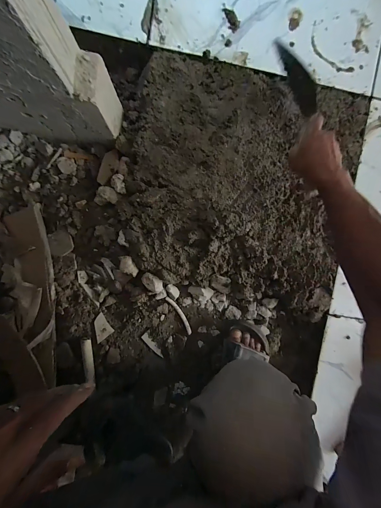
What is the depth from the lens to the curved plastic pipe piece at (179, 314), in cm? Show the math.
Opposite edges: (166, 295), (191, 333)
True span parallel to the image plane ≈ 11.3 cm
Apparent span = √((191 − 166)² + (333 − 295)²) = 45 px
Focal length ≈ 230 px
Depth = focal length × true span ÷ apparent span = 230 × 11.3 ÷ 45 = 57.8 cm
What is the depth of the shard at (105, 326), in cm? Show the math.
Opposite edges: (95, 317), (108, 336)
True span parallel to the image plane ≈ 5.4 cm
Apparent span = √((108 − 95)² + (336 − 317)²) = 23 px
Depth = focal length × true span ÷ apparent span = 230 × 5.4 ÷ 23 = 54.0 cm
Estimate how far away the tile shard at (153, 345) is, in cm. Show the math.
Opposite edges: (143, 334), (162, 358)
True span parallel to the image plane ≈ 7.6 cm
Apparent span = √((162 − 143)² + (358 − 334)²) = 31 px
Depth = focal length × true span ÷ apparent span = 230 × 7.6 ÷ 31 = 56.4 cm
